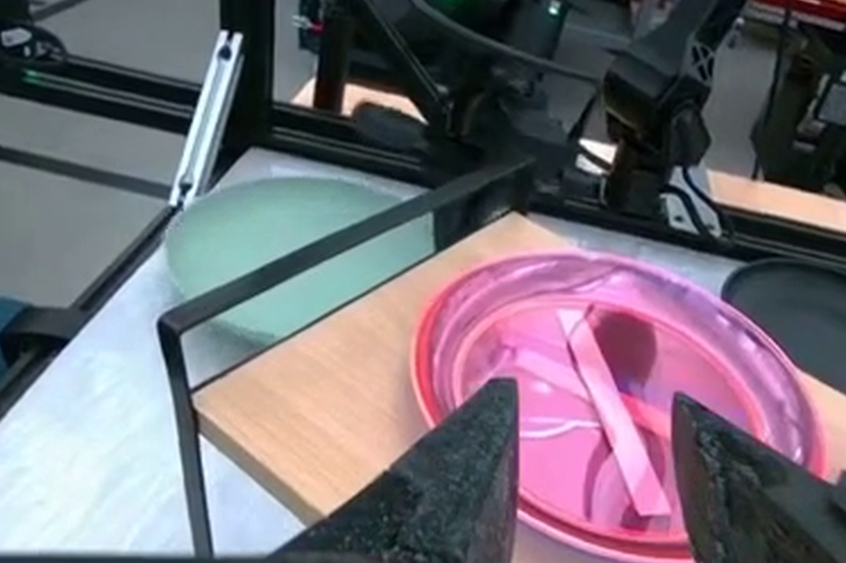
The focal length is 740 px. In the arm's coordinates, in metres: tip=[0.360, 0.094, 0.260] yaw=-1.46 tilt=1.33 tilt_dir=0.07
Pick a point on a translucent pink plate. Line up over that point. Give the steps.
Translucent pink plate: pixel (608, 334)
Spot straight below the gripper: below the picture
Offset right in the picture: about 0.046 m
Offset up in the picture: about 0.156 m
Picture right, in the arm's axes = (cos(yaw), sin(yaw)) = (cos(-1.46), sin(-1.46)) = (0.111, -0.994)
Picture up, in the arm's axes = (-sin(yaw), cos(yaw)) = (0.994, 0.111)
Move = offset right * picture right + offset up * picture up = 0.046 * (0.111, -0.994) + 0.156 * (0.994, 0.111) = (0.160, -0.028) m
Goal = tip + move = (0.360, 0.094) + (0.160, -0.028) = (0.520, 0.066) m
Length of the move = sqrt(0.160^2 + (-0.028)^2) = 0.162 m
Already lined up (within 0.02 m)? 0.162 >= 0.02, so no
